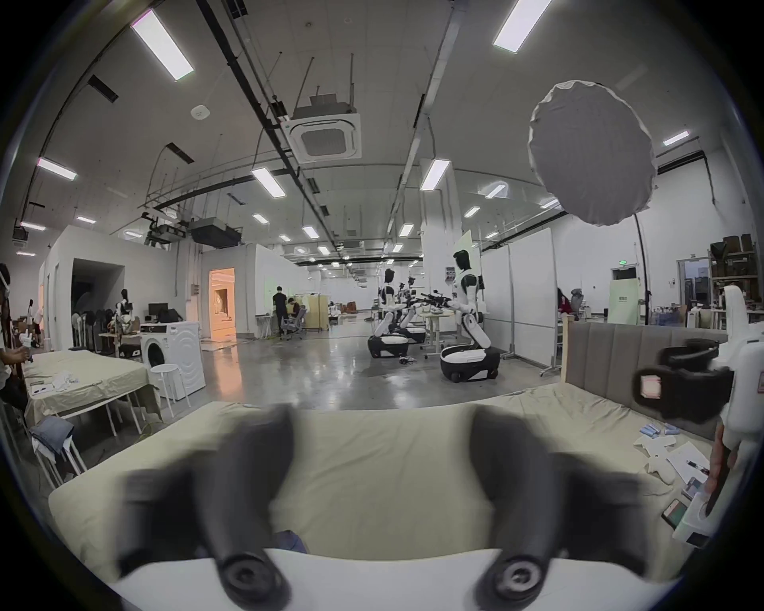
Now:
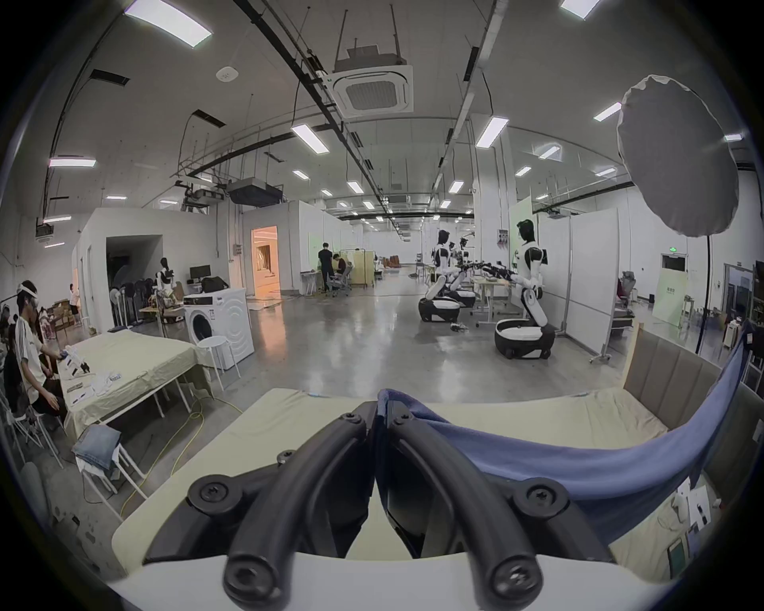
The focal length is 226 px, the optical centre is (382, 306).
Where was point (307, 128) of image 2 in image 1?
[266, 172]
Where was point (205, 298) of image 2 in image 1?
[160, 326]
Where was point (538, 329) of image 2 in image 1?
[482, 351]
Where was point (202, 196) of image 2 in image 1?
[165, 232]
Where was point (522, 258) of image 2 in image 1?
[459, 285]
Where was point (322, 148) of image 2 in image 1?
[279, 192]
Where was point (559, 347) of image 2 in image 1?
[508, 367]
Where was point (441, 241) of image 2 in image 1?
[387, 280]
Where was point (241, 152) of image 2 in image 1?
[206, 190]
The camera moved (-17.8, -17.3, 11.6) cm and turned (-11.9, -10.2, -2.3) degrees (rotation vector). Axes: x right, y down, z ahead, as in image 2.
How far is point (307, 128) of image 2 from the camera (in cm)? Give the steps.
Same point in image 1: (266, 172)
Lens distortion: too large to triangulate
Estimated depth ≈ 289.9 cm
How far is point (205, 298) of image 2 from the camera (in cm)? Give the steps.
Same point in image 1: (160, 326)
Lens distortion: too large to triangulate
Estimated depth ≈ 190.5 cm
